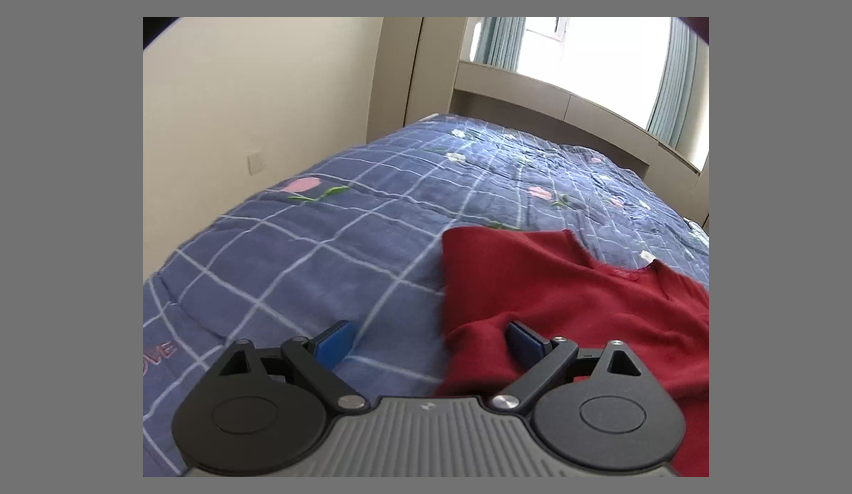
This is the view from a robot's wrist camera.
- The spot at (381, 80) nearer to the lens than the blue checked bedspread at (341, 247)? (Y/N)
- N
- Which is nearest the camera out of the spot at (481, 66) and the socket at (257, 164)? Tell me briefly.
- It's the socket at (257, 164).
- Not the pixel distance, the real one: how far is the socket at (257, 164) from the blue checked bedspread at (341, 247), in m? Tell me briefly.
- I'd say 1.016 m.
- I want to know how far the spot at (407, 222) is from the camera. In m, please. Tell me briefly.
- 0.242 m.
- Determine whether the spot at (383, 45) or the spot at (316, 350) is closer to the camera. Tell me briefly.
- The spot at (316, 350), I think.
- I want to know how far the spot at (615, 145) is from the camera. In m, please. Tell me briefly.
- Looks like 1.199 m.
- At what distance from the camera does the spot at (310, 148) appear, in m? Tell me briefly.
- Depth: 1.148 m.
